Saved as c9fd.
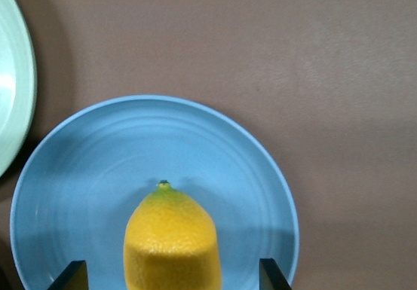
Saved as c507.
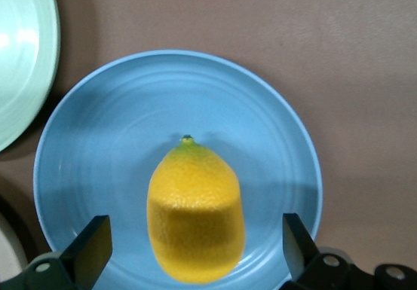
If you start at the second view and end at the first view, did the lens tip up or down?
up
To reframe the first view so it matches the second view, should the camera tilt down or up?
down
